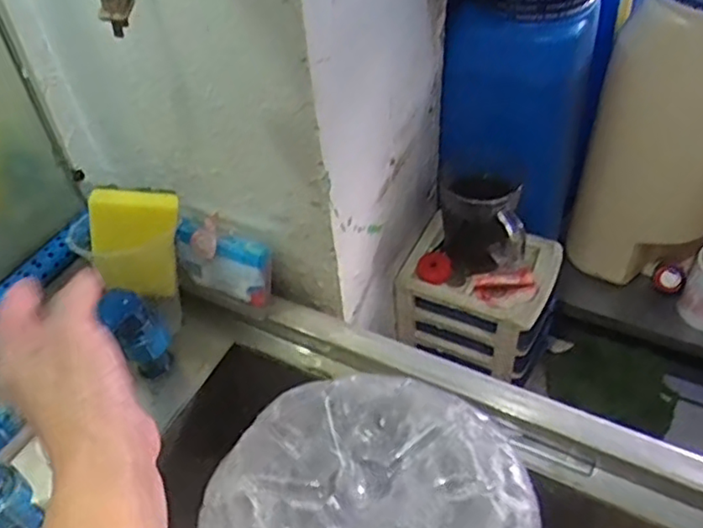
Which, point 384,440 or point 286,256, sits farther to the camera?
point 286,256

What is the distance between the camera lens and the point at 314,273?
604 mm

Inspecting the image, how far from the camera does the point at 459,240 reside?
2.364 ft

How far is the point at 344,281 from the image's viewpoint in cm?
60.5

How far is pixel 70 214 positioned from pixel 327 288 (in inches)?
9.80

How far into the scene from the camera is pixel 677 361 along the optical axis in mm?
919

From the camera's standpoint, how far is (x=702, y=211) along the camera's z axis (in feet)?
3.297

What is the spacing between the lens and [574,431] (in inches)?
19.67

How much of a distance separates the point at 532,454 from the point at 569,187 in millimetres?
449

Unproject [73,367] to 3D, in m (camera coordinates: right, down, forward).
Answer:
(-0.129, 0.048, 0.300)

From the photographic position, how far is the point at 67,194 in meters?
0.601

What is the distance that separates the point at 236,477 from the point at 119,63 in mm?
348

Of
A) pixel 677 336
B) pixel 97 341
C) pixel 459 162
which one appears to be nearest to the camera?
pixel 97 341

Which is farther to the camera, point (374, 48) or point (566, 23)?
point (566, 23)

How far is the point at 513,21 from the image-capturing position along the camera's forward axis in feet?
2.102

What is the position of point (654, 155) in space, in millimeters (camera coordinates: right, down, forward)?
(465, -166, 982)

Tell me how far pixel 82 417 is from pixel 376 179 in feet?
1.230

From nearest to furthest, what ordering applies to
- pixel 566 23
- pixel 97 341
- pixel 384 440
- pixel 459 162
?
1. pixel 97 341
2. pixel 384 440
3. pixel 566 23
4. pixel 459 162

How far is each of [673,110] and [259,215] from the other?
0.583 meters

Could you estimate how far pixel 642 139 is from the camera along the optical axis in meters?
0.976

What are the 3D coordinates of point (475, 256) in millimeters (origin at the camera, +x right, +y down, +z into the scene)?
(140, -8, 724)

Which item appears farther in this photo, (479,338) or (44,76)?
(479,338)

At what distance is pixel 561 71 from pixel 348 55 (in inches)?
12.45
